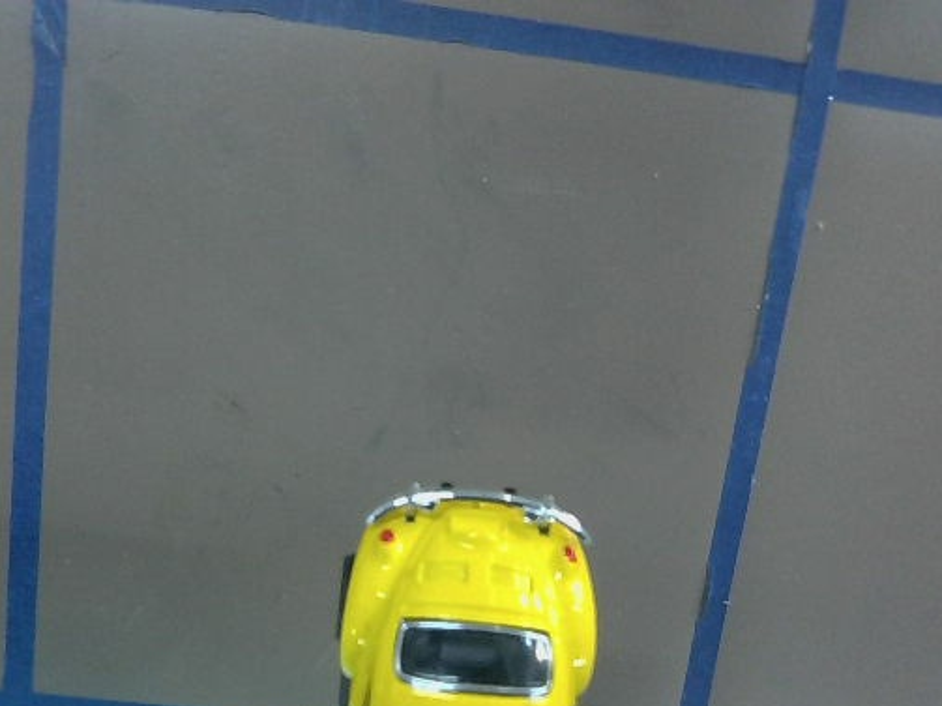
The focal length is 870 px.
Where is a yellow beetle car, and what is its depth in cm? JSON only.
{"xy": [469, 617], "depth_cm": 14.4}
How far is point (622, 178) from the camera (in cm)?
27.8
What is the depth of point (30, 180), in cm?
27.3
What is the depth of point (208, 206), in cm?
27.6
